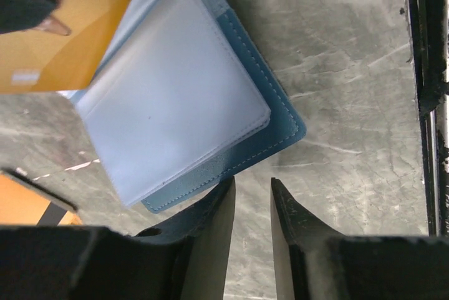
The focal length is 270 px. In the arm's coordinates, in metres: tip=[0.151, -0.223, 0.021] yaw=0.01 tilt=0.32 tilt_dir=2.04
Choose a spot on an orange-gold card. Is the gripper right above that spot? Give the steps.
Orange-gold card: at (53, 46)
Where the gripper would land: (257, 168)
Offset right in the image ≈ -0.073 m
Offset up in the image ≈ 0.074 m
Image right, in the arm's axes = (cos(yaw), sin(yaw)) = (cos(0.01), sin(0.01)) = (1.000, 0.010)
Image up, in the arm's axes = (-sin(yaw), cos(yaw)) = (-0.010, 1.000)
Move = offset right · image right + offset up · image up = -0.073 · (1.000, 0.010) + 0.074 · (-0.010, 1.000) = (-0.074, 0.073) m
Target = tip + move = (0.151, -0.223) + (-0.074, 0.073) = (0.077, -0.150) m
Distance to move = √((-0.074)² + 0.073²) = 0.104 m
Lined up (within 0.02 m)? 0.104 ≥ 0.02, so no
